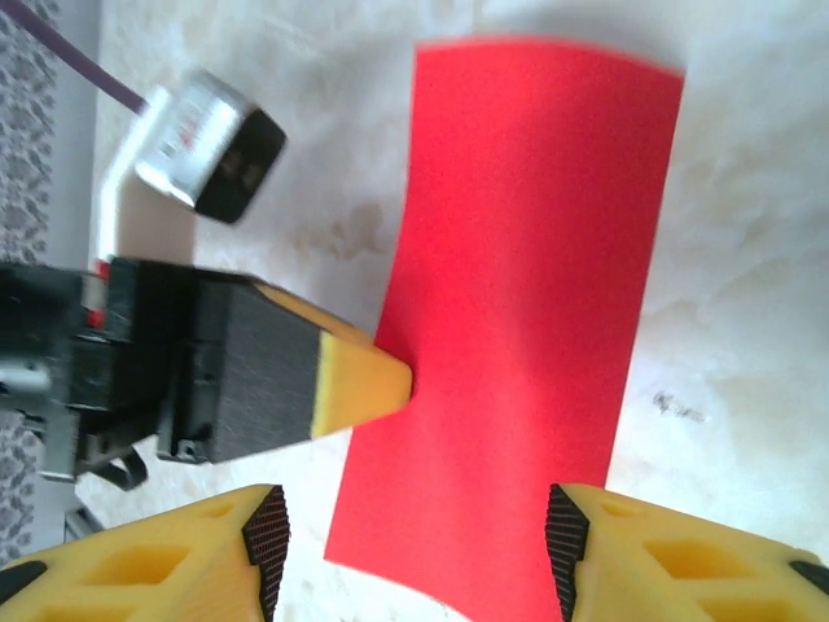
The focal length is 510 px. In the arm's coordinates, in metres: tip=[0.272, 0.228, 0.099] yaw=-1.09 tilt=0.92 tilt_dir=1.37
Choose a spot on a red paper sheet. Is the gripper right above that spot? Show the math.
Red paper sheet: at (542, 139)
Where the gripper would land: (626, 445)
Error right in the image ≈ -0.017 m
Error up in the image ≈ 0.098 m
Image right, in the arm's axes = (cos(yaw), sin(yaw)) = (cos(-1.09), sin(-1.09)) = (0.462, -0.887)
Image up, in the arm's axes = (-sin(yaw), cos(yaw)) = (0.887, 0.462)
Move = error right * image right + error up * image up = -0.017 * (0.462, -0.887) + 0.098 * (0.887, 0.462) = (0.079, 0.060) m
Target = tip + move = (0.272, 0.228) + (0.079, 0.060) = (0.351, 0.288) m
Distance to move = sqrt(0.079^2 + 0.060^2) = 0.099 m
Lined up (within 0.02 m)? 0.099 >= 0.02, so no
